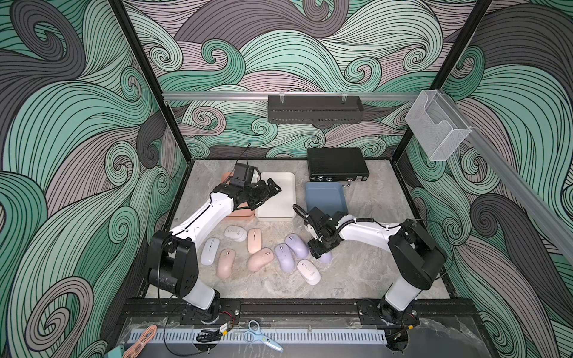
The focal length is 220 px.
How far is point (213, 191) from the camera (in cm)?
61.8
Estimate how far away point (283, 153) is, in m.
1.256
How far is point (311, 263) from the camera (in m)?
0.846
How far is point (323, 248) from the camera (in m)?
0.795
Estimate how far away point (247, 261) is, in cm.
86.2
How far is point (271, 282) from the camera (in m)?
0.818
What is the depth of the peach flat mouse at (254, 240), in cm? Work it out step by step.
Physical size ≈ 10.2 cm
Edge pixels: (254, 228), (254, 253)
Apparent size = 253 − 228 = 25 px
Depth = focal length × physical size ÷ apparent size = 220 × 10.2 ÷ 25 = 89.8 cm
